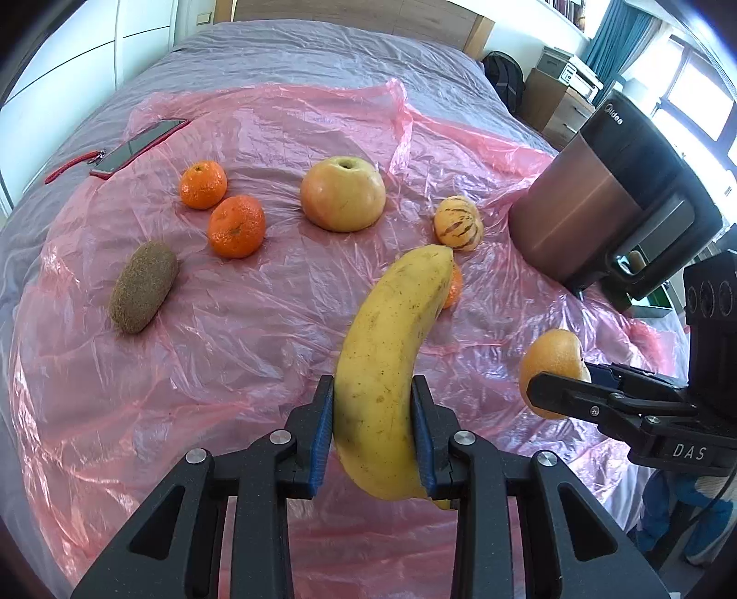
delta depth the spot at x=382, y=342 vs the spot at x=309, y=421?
2.1 cm
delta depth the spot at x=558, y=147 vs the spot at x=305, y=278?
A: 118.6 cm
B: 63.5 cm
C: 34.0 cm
A
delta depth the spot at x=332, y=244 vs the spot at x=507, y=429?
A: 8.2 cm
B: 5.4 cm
B
